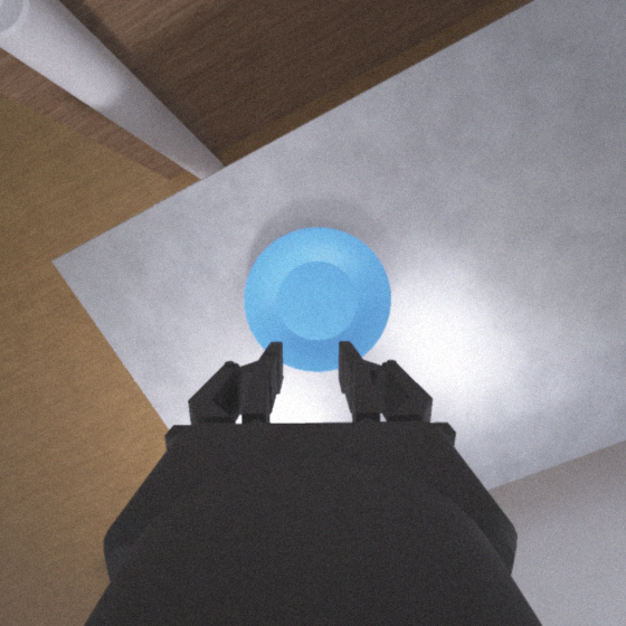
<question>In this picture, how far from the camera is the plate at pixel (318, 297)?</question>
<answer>Approx. 0.369 meters.</answer>
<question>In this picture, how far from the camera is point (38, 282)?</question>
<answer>Approx. 0.991 meters.</answer>
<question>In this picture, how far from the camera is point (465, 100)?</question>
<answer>Approx. 0.317 meters.</answer>
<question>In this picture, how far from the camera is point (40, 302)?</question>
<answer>Approx. 1.009 meters.</answer>
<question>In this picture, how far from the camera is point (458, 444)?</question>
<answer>Approx. 0.432 meters.</answer>
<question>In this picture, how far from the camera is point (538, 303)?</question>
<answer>Approx. 0.377 meters.</answer>
